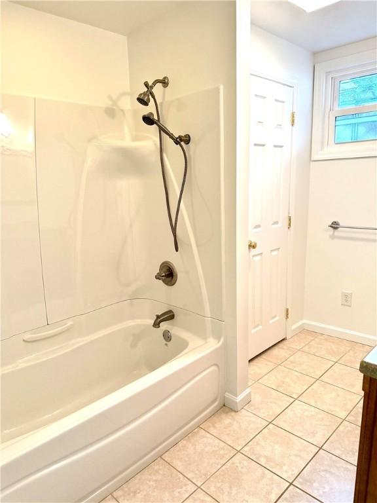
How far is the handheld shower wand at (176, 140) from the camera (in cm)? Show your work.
Endpoints: (142, 116), (189, 143)
Real size ≈ 30.4 cm
Size in pixels = sqrt((189 - 142)^2 + (143 - 116)^2) = 54 px
Focal length ≈ 340 px
Distance = focal length * real size / size in pixels = 340 * 30.4 / 54 = 191.4 cm
